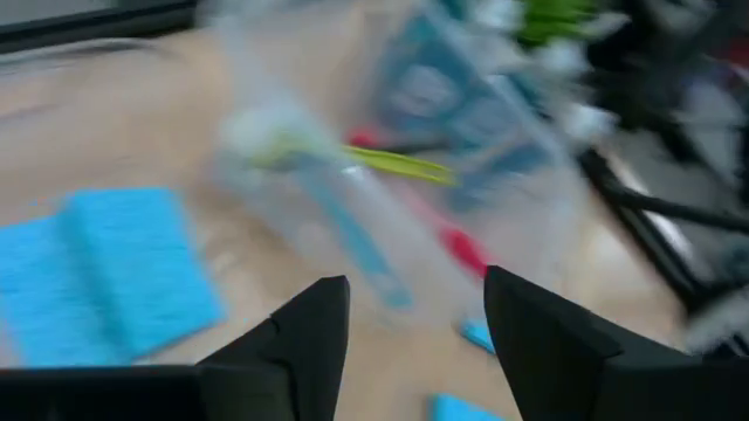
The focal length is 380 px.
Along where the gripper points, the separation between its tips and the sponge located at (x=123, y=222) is twelve centimetres.
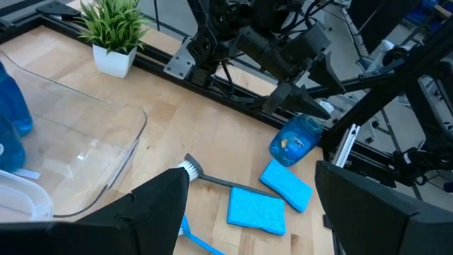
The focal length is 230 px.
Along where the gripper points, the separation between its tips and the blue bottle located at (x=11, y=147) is sixteen centimetres.
